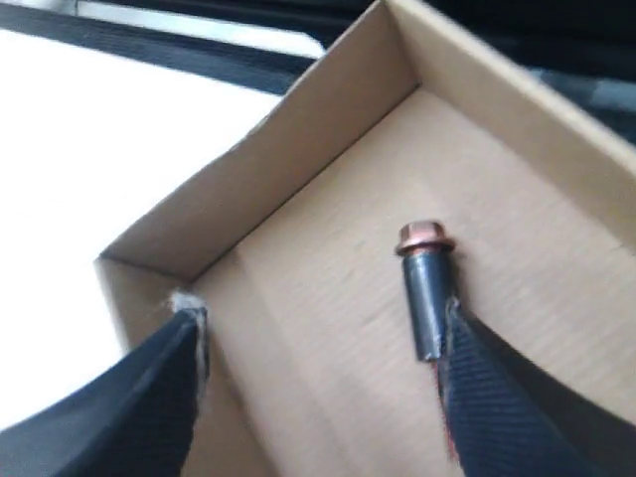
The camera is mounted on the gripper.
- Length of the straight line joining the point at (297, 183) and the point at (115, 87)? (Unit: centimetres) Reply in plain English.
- Taking depth into account, the point at (297, 183) and the point at (115, 87) are 18.4 centimeters apart.
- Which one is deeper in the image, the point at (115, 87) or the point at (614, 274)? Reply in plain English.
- Between the point at (614, 274) and the point at (115, 87), the one lying at greater depth is the point at (115, 87).
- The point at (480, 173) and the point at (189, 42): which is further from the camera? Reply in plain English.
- From the camera's viewpoint, the farther of the point at (480, 173) and the point at (189, 42) is the point at (189, 42).
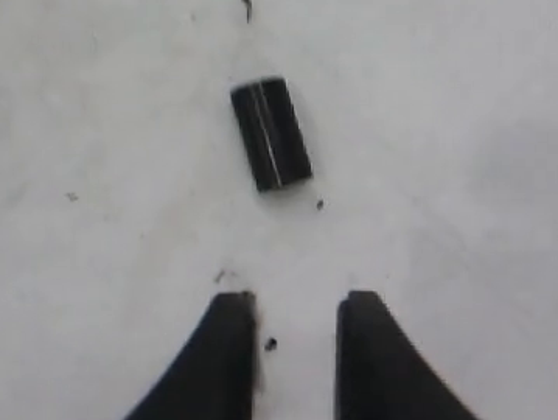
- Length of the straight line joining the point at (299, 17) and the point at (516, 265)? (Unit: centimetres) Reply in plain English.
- Taking depth into account, the point at (299, 17) and the point at (516, 265) are 10.0 centimeters apart.
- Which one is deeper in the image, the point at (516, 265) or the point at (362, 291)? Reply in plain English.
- Between the point at (362, 291) and the point at (516, 265), the one lying at greater depth is the point at (516, 265).
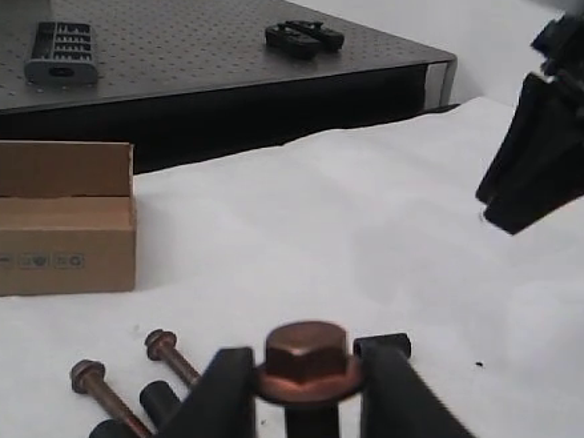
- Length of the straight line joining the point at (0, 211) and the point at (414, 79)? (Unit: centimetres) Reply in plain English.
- Taking depth into account, the point at (0, 211) and the point at (414, 79) are 60.2 centimeters apart.
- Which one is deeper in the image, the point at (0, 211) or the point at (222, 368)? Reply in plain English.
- Between the point at (222, 368) and the point at (0, 211), the one lying at greater depth is the point at (0, 211).
